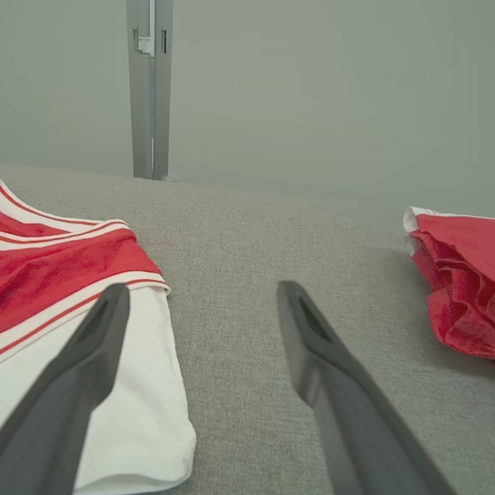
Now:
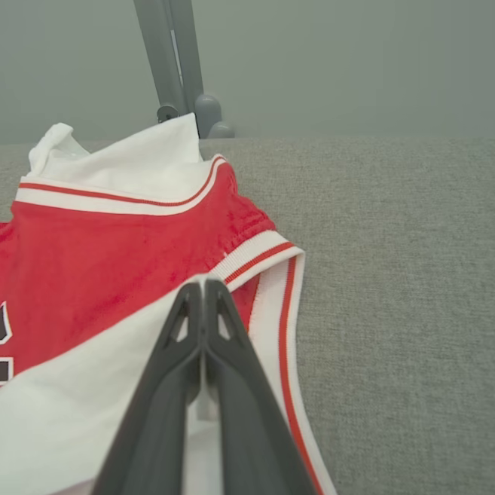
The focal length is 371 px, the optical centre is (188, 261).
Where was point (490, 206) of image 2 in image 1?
[333, 215]
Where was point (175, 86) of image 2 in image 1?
[146, 161]
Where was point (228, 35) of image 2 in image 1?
[189, 134]
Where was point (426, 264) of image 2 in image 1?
[297, 229]
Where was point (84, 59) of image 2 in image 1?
[83, 130]
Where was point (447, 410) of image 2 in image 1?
[303, 274]
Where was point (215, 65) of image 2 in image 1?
[177, 153]
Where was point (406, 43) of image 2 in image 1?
[301, 158]
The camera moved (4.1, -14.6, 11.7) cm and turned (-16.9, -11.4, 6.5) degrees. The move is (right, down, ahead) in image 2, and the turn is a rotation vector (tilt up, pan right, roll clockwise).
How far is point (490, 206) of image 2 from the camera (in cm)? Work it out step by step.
Match in image 1: (333, 215)
Lens distortion: too large to triangulate
Depth by eye ≈ 20.6 cm
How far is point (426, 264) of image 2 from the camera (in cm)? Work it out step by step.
Match in image 1: (297, 229)
Lens distortion: small
With the camera's turn undone = (297, 229) rotated by (16.9, 11.4, -6.5) degrees = (385, 84)
Parallax in y = 84 − 264 = -180 px
Pixels from centre = 84 − 261 = -177 px
Depth = (focal length × move down − pixels from centre × move ahead) ÷ parallax = (371 × (-14.6) − (-177) × 11.7) ÷ (-180) = (-5416.6 − (-2070.9)) ÷ (-180) = -3345.7 ÷ (-180) = 18.6 cm
